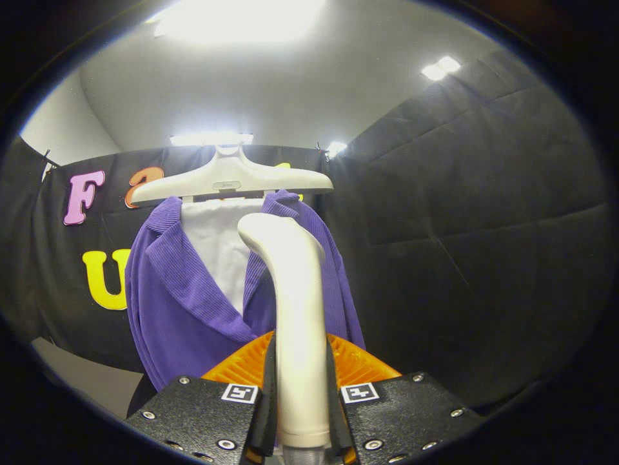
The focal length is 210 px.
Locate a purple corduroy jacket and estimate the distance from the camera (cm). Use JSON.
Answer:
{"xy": [184, 303], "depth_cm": 22.8}

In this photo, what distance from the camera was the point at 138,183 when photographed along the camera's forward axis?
0.722 meters

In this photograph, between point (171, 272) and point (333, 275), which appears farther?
point (333, 275)

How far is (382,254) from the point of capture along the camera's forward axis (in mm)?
784

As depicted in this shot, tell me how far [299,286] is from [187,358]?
0.858 ft

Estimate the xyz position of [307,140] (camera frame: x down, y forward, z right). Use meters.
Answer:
(-1.424, 2.607, -0.009)

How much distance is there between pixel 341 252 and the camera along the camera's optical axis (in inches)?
40.66

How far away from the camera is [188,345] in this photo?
0.229 m

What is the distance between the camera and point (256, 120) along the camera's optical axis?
2021mm

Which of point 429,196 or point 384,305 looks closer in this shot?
point 429,196

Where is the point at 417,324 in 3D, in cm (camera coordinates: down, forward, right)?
(35.3, 58.9, 37.4)

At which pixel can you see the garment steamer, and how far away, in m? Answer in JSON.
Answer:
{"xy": [294, 303], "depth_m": 0.120}

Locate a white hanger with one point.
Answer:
[229,181]

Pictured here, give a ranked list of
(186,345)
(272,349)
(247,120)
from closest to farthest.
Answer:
(272,349) → (186,345) → (247,120)

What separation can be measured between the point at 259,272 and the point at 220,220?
112 millimetres

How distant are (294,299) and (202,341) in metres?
0.228

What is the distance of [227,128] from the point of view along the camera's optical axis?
2.071 metres

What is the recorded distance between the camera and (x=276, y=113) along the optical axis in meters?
1.955

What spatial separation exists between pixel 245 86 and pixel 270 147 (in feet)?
3.728

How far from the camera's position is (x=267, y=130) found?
2.275 meters
